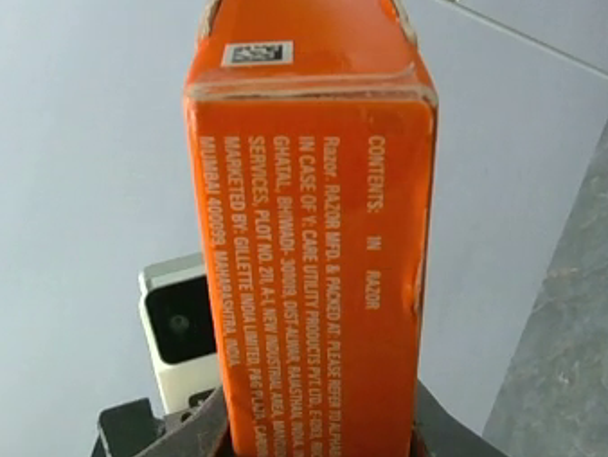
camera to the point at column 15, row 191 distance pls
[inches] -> 31.7 in.
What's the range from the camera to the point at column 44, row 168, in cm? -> 80.6 cm.
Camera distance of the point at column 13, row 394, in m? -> 0.816 m.
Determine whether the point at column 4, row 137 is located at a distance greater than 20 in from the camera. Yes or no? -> Yes.
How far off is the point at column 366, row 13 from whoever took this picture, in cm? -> 8.6 cm.
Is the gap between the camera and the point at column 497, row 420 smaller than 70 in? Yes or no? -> Yes.
